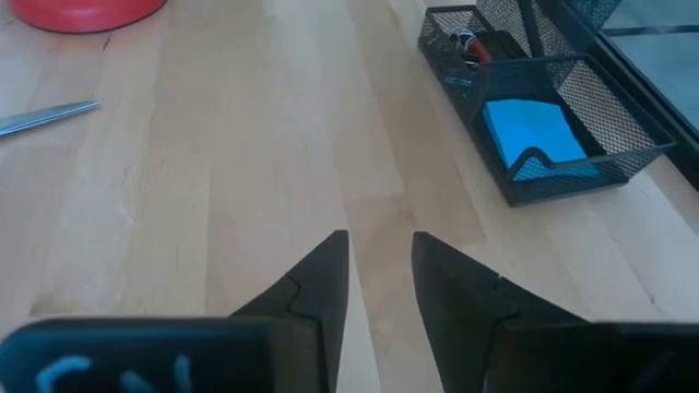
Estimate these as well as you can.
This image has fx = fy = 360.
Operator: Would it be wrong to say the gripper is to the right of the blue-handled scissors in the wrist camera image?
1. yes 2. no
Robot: 2
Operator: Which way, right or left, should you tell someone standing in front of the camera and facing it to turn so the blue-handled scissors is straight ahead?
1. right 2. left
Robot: 1
